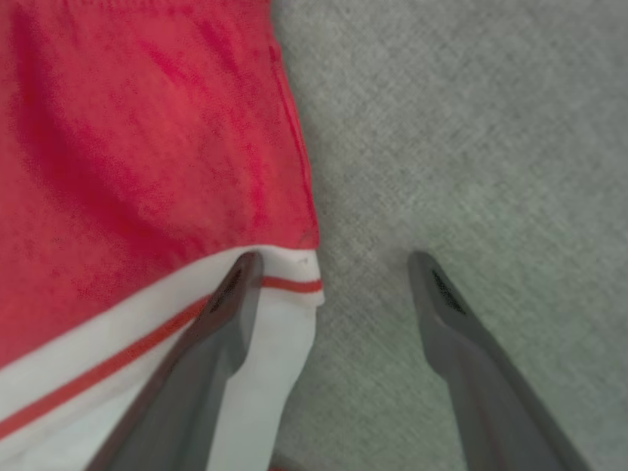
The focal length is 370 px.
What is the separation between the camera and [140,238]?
0.322ft

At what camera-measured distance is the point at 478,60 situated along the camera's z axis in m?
0.086

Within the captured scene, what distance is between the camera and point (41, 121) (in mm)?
92

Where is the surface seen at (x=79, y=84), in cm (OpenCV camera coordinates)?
(-5.7, -3.7, 9.1)

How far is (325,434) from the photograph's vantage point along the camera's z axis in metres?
0.116

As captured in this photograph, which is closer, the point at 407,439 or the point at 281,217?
the point at 281,217

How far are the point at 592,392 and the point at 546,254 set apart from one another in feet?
0.166

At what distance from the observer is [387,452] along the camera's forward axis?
117 millimetres

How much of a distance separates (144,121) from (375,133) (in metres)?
0.057

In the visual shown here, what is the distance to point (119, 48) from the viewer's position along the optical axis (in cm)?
8.8

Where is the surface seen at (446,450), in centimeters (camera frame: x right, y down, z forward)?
(4.3, 7.0, 11.5)

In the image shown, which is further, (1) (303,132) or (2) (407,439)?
(2) (407,439)

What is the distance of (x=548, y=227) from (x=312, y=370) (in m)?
0.077

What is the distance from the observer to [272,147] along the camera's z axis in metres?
0.089

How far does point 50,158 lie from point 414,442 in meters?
0.133

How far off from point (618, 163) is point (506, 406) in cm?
7.2

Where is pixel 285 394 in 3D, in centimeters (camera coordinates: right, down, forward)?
(-0.8, 4.6, 10.6)

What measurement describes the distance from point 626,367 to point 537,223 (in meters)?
0.057

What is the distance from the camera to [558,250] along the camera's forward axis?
0.315ft

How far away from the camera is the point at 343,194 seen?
9.5 cm
